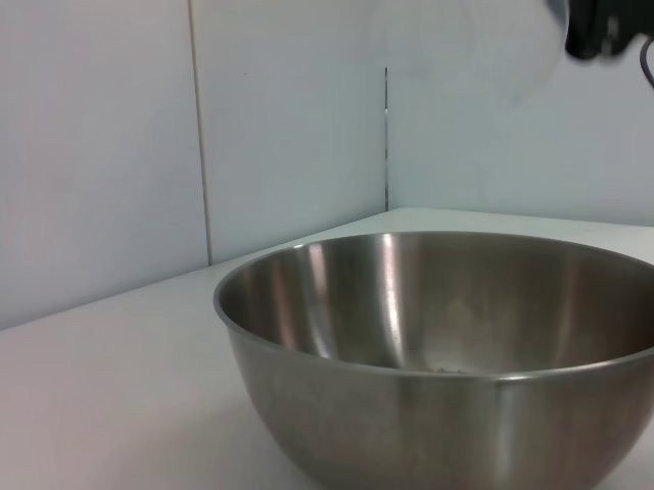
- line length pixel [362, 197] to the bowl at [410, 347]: 54.7 cm.
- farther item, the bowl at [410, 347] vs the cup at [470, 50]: The cup.
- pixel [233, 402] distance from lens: 38.1 cm.
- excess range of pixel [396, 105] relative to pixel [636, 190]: 14.6 cm.
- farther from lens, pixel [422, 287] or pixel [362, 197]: Pixel [362, 197].
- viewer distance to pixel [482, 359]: 37.8 cm.
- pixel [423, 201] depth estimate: 95.2 cm.
